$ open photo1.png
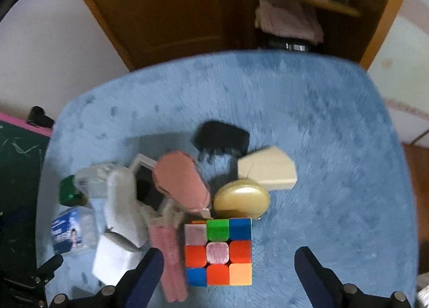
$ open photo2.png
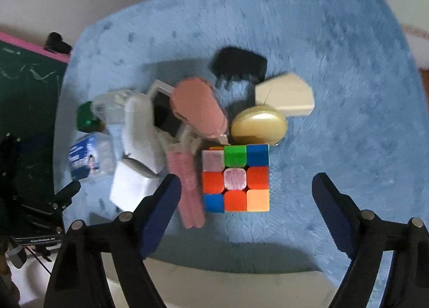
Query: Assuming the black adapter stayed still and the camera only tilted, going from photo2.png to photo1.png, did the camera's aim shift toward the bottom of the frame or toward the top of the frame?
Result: Toward the top of the frame.
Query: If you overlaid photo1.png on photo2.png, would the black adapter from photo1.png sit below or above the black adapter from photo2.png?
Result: Below.
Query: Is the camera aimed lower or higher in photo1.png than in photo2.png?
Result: Higher.
